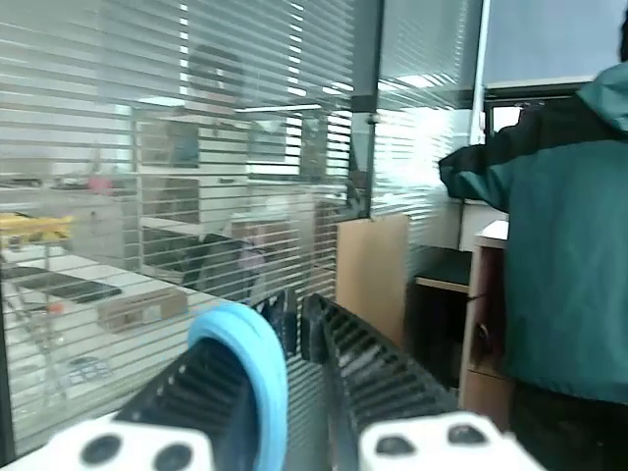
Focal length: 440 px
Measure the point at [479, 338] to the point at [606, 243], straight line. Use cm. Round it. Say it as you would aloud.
fifty-five centimetres
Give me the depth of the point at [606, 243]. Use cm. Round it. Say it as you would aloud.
seventy-nine centimetres
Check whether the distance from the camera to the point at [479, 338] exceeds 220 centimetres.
no
